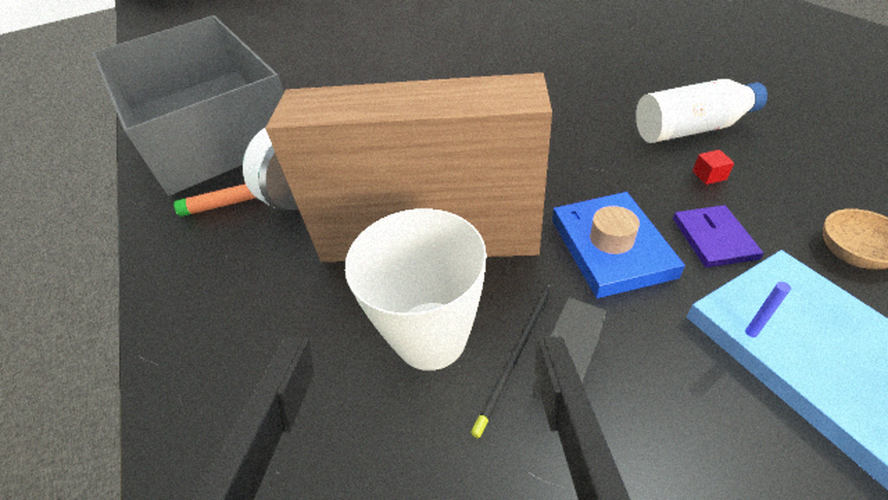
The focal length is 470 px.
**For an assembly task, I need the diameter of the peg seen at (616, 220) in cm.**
3.6

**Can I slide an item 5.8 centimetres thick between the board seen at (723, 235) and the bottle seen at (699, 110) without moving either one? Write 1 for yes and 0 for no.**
1

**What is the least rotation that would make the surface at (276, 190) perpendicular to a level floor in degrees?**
0

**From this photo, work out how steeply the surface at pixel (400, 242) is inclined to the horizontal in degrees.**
82

